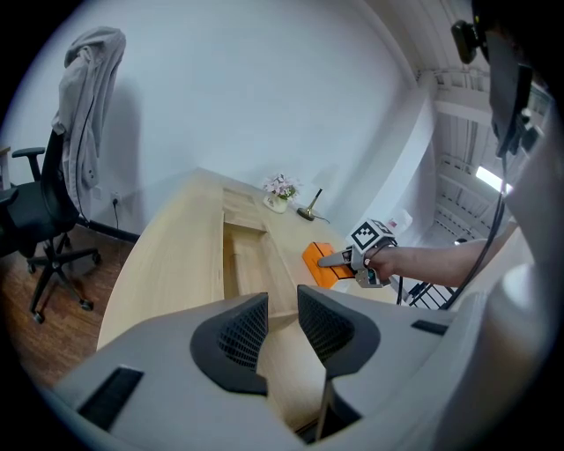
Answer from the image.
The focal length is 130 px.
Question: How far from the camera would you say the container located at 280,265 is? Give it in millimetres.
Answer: About 243mm

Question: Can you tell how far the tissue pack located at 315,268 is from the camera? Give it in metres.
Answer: About 0.383m

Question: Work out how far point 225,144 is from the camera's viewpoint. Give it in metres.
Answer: About 0.684m

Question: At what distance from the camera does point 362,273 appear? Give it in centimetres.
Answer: About 27.6cm

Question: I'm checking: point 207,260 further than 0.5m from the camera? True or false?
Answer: False

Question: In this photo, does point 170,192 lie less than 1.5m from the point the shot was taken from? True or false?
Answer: True

